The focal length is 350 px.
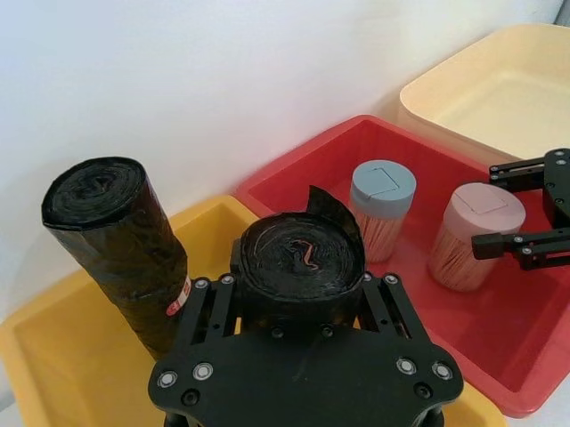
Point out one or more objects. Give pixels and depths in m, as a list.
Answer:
- garbage bag [303, 268]: 0.140 m

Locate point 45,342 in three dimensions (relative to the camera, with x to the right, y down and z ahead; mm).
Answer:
(-158, 84, 229)

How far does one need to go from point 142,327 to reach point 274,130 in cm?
19.0

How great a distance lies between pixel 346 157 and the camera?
0.38m

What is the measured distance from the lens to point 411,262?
324mm

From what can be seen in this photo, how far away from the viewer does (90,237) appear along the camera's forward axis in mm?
142

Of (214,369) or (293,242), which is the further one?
(293,242)

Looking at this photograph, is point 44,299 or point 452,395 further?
point 44,299

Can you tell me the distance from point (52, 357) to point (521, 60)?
2.343ft

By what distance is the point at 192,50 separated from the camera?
217mm

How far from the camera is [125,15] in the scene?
180 millimetres

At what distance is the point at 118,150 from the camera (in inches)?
8.34

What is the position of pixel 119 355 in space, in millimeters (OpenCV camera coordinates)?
(-125, 107, 265)

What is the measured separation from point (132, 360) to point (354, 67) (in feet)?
1.07

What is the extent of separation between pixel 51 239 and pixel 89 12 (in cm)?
13.0

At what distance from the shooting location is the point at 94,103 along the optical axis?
0.19 m

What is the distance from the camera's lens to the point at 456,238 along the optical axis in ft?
0.83

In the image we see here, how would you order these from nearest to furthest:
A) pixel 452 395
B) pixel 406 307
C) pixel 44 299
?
pixel 452 395, pixel 406 307, pixel 44 299
